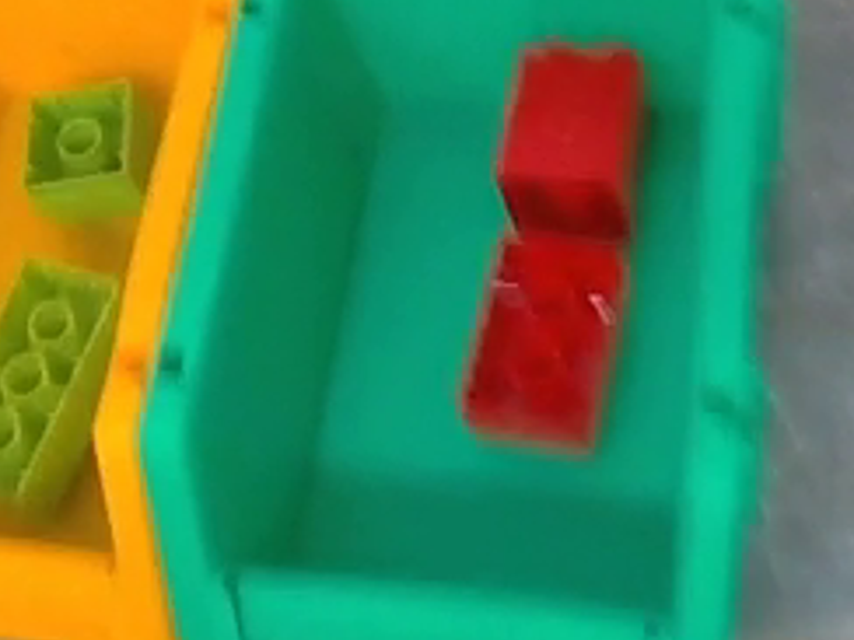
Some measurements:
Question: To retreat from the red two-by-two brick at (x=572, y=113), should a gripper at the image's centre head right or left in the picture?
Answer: left

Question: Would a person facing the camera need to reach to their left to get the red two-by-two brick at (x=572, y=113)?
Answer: yes

